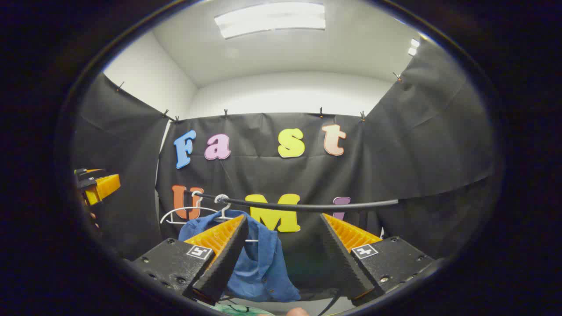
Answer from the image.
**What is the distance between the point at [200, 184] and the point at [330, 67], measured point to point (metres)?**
2.612 m

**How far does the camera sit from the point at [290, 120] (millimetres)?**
1159 mm

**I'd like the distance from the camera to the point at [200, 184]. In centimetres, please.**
84.9 cm

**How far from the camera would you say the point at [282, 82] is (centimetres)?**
185.1 cm

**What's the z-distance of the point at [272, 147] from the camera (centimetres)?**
102.8 cm

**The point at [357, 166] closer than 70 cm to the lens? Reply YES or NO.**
NO

